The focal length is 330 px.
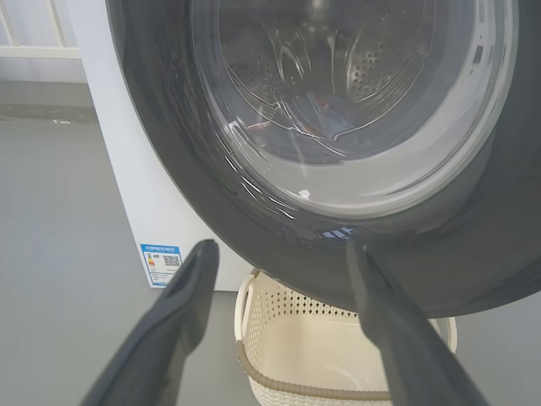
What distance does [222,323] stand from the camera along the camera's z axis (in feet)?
1.933

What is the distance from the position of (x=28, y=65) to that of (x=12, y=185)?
0.507 metres

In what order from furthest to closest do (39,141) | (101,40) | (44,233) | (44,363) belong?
(39,141) > (44,233) > (44,363) > (101,40)

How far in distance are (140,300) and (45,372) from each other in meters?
0.166

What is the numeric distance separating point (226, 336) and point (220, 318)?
1.46 inches

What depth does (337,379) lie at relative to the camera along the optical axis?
0.509m

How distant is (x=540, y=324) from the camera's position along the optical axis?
1.885 feet

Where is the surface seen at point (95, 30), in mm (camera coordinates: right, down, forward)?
(-198, -195, 370)

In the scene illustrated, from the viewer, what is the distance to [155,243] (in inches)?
21.65

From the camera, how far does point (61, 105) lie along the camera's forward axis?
1081 mm

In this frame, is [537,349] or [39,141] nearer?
[537,349]

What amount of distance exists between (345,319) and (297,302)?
0.092 m

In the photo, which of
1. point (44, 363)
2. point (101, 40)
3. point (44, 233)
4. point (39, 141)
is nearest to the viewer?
point (101, 40)

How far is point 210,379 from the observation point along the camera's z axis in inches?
20.12

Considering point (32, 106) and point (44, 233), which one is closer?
point (44, 233)

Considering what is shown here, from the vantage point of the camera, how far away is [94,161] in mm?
963

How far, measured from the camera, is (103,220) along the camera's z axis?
78.3 centimetres

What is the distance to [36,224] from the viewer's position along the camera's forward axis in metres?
0.769

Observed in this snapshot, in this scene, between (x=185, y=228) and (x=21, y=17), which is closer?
(x=185, y=228)

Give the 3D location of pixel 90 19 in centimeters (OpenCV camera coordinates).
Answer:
(-20.0, -20.3, 36.2)

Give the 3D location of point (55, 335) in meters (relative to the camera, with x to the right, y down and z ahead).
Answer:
(-0.353, 0.217, 0.562)

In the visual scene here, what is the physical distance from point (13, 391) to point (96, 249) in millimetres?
289

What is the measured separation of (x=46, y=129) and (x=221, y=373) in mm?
1014
